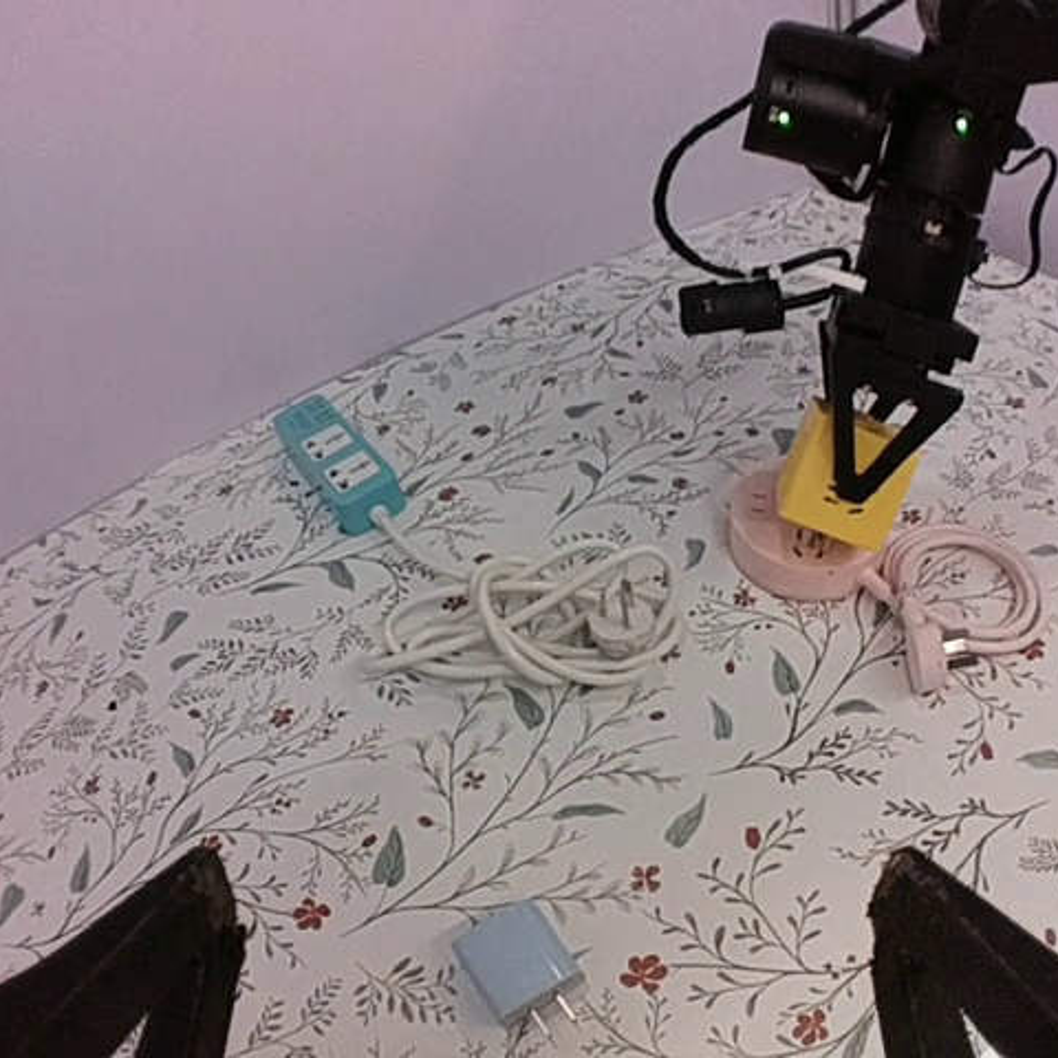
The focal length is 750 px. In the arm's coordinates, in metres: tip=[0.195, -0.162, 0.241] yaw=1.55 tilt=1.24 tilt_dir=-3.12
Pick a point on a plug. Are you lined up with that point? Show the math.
Plug: pixel (521, 968)
Where the gripper would land if lowered vertically: (623, 1057)
Gap right in the image ≈ -0.040 m
Gap up in the image ≈ 0.037 m
Image right, in the arm's axes = (cos(yaw), sin(yaw)) = (cos(1.55), sin(1.55)) = (0.021, 1.000)
Image up, in the arm's axes = (-sin(yaw), cos(yaw)) = (-1.000, 0.021)
Move = gap right × image right + gap up × image up = -0.040 × (0.021, 1.000) + 0.037 × (-1.000, 0.021) = (-0.038, -0.039) m
New position = tip + move = (0.195, -0.162) + (-0.038, -0.039) = (0.157, -0.201) m
Distance to move = √((-0.038)² + (-0.039)²) = 0.054 m
Lined up (within 0.02 m)? 0.054 ≥ 0.02, so no
